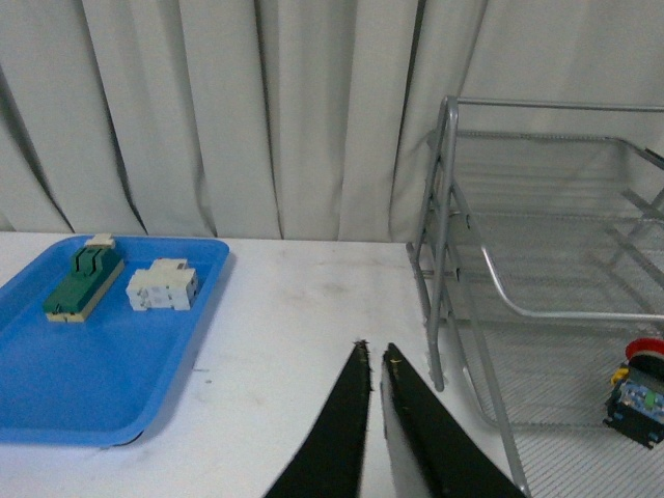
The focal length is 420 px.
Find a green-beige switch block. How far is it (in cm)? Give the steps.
Pixel: (82, 281)
Opposite edges: (56, 321), (113, 241)
Apparent size = √((113 - 56)² + (321 - 241)²) = 98 px
Real size ≈ 12.8 cm
Depth = focal length · real size / apparent size = 420 · 12.8 / 98 = 54.9 cm
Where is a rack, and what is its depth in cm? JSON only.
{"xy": [445, 239], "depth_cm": 43.5}
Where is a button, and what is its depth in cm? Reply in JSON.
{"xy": [638, 390], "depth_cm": 28.6}
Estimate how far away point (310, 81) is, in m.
0.52
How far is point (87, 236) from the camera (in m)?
0.63
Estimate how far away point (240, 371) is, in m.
0.45
